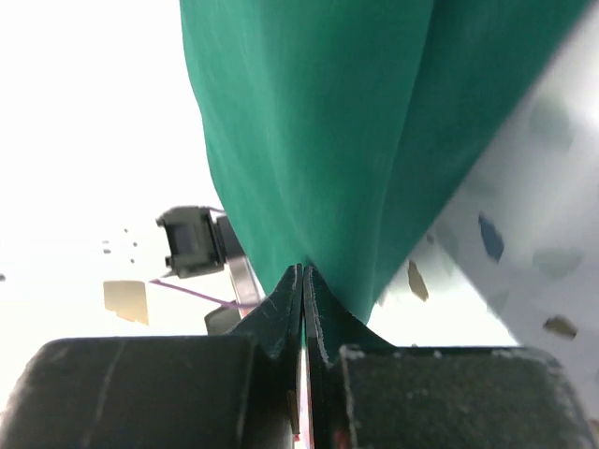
How far off is the surface at 155,412 from the surface at 419,298? 163 millimetres
quick check: the surface at 516,187 or the surface at 489,383 closer to cam? The surface at 489,383
i need the depth for the surface at 419,298 178 millimetres
Need depth of the surface at 435,193 from the camera. 137 millimetres
What's the camera depth reading for the surface at 155,412? 30 millimetres
How far off is the surface at 492,307 from whoever took this picture? 130 millimetres
The surface at 435,193 is how far from the surface at 489,383? 115 millimetres
distance from camera to the surface at 299,276? 130 millimetres
